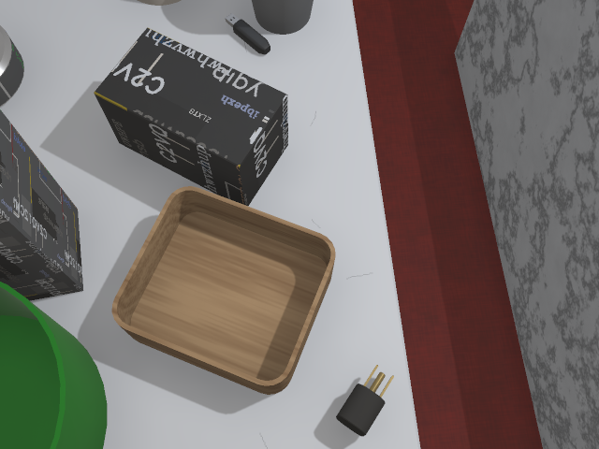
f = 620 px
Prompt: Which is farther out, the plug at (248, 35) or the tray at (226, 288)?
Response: the plug

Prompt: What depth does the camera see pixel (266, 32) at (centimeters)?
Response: 56.7 cm

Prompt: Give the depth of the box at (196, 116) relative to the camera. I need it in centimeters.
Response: 44.5 cm

